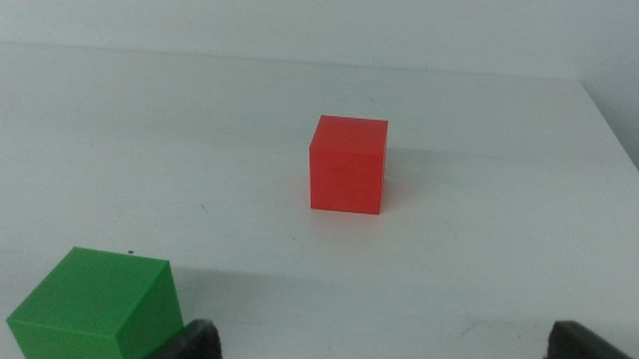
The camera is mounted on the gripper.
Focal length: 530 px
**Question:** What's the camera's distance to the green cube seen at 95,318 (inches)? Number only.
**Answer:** 9.2

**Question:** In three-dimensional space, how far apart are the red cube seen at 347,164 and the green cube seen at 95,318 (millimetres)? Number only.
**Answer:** 183

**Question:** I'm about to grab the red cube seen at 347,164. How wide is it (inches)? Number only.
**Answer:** 2.0

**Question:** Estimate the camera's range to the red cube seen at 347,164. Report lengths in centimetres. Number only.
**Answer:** 35.8

